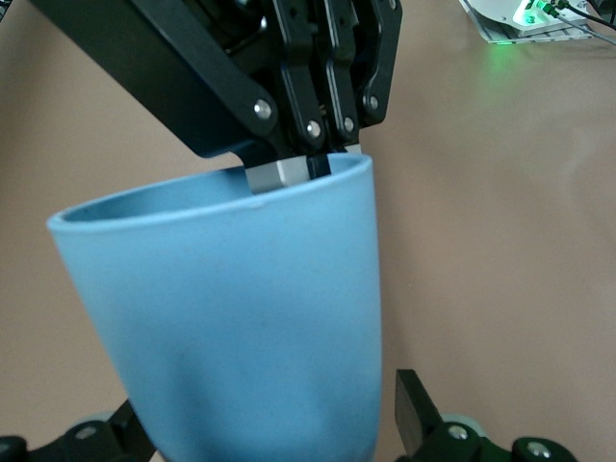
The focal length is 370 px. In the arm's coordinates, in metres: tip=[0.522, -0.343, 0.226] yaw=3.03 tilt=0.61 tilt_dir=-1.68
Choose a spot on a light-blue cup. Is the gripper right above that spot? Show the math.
Light-blue cup: pixel (232, 300)
Where the gripper would land: (287, 376)
Gap right in the picture: about -0.006 m
Gap up in the picture: about 0.001 m
Picture right, in the arm's axes = (cos(yaw), sin(yaw)) = (cos(3.03), sin(3.03)) = (-0.994, 0.111)
Picture up, in the arm's axes = (-sin(yaw), cos(yaw)) = (-0.111, -0.994)
Move = gap right * picture right + gap up * picture up = -0.006 * (-0.994, 0.111) + 0.001 * (-0.111, -0.994) = (0.006, -0.002) m
Goal = tip + move = (0.522, -0.343) + (0.006, -0.002) = (0.528, -0.345) m
Distance to move = sqrt(0.006^2 + (-0.002)^2) = 0.006 m
Lined up (within 0.02 m)? 0.006 < 0.02, so yes
